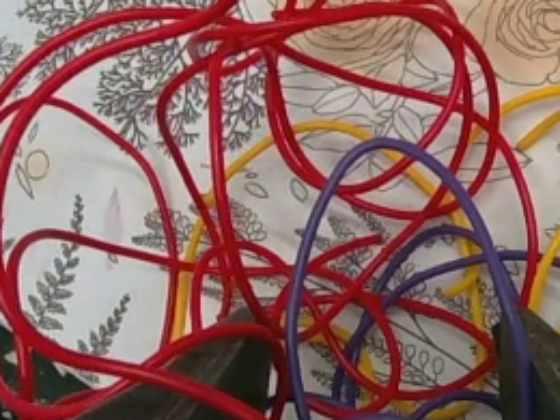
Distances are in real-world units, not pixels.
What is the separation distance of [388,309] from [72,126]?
93mm

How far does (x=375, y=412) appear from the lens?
16.6cm

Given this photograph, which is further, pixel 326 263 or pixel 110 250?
pixel 110 250

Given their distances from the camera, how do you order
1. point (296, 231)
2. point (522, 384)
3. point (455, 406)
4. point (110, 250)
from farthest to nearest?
point (110, 250) → point (296, 231) → point (455, 406) → point (522, 384)

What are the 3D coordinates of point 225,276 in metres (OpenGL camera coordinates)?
(-0.012, -0.015, -0.188)

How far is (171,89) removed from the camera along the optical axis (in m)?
0.20

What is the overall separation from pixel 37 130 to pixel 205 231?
0.184 feet

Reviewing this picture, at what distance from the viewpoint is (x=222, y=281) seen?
0.618 ft

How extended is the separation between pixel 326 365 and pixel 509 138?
5.9 cm

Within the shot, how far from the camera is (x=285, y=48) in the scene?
18.6 cm

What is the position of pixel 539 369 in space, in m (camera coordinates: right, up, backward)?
(0.034, -0.021, -0.109)

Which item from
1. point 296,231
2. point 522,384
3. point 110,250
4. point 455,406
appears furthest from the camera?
point 110,250

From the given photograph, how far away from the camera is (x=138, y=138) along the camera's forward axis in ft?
0.67

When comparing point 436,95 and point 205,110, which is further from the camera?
point 205,110

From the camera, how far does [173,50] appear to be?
20.4cm

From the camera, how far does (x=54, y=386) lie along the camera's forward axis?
0.21 m

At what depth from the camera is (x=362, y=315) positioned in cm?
17.2

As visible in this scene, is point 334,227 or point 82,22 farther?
point 82,22

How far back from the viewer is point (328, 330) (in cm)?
17.3

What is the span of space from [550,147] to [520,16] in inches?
1.11

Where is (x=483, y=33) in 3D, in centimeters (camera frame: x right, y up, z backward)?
(4.2, 3.6, -17.0)

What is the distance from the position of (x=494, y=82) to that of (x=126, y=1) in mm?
96
